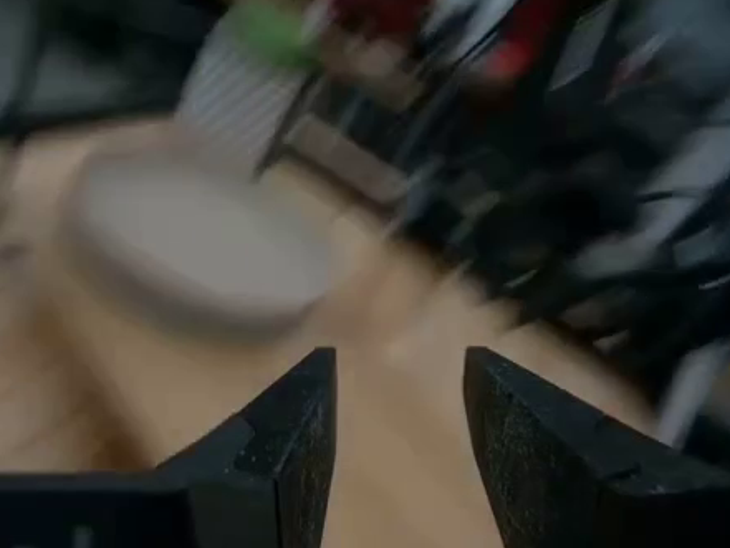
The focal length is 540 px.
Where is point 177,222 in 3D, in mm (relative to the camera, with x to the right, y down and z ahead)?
(-139, -38, 396)

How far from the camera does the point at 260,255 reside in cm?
42.1

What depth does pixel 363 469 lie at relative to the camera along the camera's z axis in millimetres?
307

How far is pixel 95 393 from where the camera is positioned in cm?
29.5

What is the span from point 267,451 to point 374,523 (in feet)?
0.798

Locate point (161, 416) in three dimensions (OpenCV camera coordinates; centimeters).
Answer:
(-10.0, 7.0, 26.0)

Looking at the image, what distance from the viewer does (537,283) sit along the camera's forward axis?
0.415 m

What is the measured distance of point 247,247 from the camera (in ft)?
1.387

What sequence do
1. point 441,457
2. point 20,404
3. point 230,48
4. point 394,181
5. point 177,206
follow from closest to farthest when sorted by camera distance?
1. point 20,404
2. point 441,457
3. point 177,206
4. point 230,48
5. point 394,181

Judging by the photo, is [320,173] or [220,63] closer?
[220,63]

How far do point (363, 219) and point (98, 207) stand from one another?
40.1 cm

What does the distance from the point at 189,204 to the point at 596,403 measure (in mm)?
521

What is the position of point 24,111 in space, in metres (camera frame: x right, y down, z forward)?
(-0.296, -0.141, 0.460)

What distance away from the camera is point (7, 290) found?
316mm

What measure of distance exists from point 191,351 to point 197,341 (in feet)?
0.036

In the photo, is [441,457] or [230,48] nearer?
[441,457]

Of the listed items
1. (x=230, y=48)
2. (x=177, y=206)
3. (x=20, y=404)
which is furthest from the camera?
(x=230, y=48)

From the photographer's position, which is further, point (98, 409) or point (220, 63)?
point (220, 63)

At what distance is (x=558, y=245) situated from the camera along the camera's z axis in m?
0.418

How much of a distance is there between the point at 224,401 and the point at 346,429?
0.080m

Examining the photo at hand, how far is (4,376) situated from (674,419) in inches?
28.67

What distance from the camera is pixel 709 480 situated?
0.056 meters

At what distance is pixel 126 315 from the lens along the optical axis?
0.973 feet
